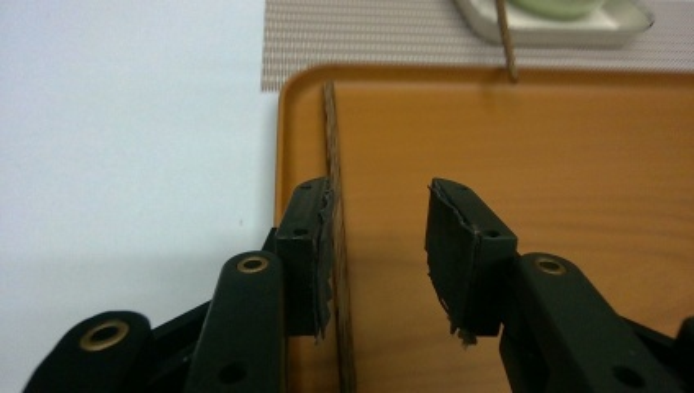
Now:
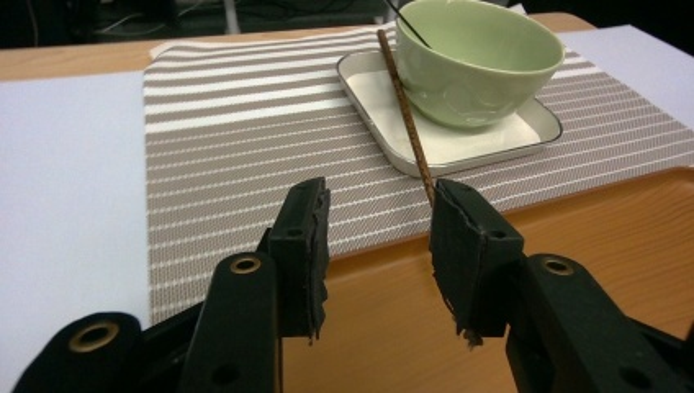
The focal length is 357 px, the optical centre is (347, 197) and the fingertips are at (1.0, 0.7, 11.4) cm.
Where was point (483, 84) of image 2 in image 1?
out of view
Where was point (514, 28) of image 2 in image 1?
out of view
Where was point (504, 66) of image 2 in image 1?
out of view
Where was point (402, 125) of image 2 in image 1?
[490, 5]
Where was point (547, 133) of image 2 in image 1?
[635, 26]
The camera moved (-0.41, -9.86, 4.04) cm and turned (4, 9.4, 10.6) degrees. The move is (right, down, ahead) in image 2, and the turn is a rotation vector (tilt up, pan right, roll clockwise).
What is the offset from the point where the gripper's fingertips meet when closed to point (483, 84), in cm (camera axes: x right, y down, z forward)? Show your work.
In image 1: out of view, so can't triangulate
Estimated depth ≈ 22.9 cm
Right of the camera = (x - centre x) * depth / focal length = (483 - 347) * 22.9 / 357 = 8.7 cm
Down from the camera = (y - centre y) * depth / focal length = (84 - 197) * 22.9 / 357 = -7.2 cm
Offset = (right, down, depth) - fingertips = (8.7, -7.2, 22.9) - (1.0, 0.7, 11.4) = (7.7, -7.9, 11.5) cm
Would closing now pinch that exact spot? no
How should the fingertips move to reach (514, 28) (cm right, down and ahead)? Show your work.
In image 1: out of view, so can't triangulate
Estimated depth ≈ 28.9 cm
Right of the camera ≈ 13.7 cm
Down from the camera ≈ -13.8 cm
Offset = (right, down, depth) - fingertips = (13.7, -13.8, 28.9) - (1.0, 0.7, 11.4) = (12.7, -14.5, 17.5) cm
Would closing now pinch that exact spot? no
